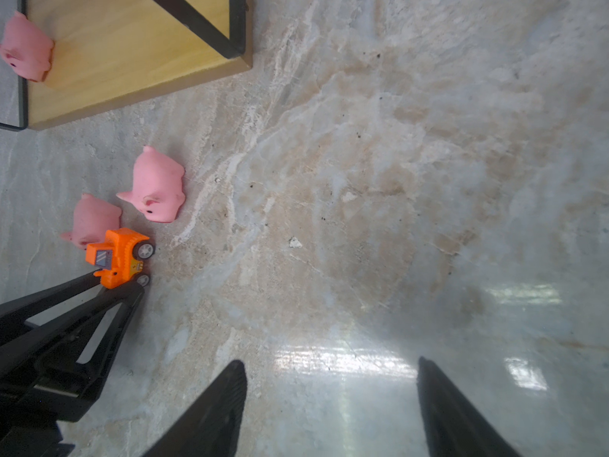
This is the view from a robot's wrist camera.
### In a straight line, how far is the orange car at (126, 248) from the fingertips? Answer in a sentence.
Distance from the claw tips to the orange car at (126, 248) is estimated at 186 mm.

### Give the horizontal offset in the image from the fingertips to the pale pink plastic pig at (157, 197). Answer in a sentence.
The horizontal offset in the image from the tool tip to the pale pink plastic pig at (157, 197) is 117 mm left.

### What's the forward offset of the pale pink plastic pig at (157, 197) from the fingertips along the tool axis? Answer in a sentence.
The remaining forward travel before the fingers are even with the pale pink plastic pig at (157, 197) is 104 mm.

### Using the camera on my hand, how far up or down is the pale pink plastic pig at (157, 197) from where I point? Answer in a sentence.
Aligning the fingers with the pale pink plastic pig at (157, 197), as seen in the wrist camera, takes a vertical move of 27 mm up.

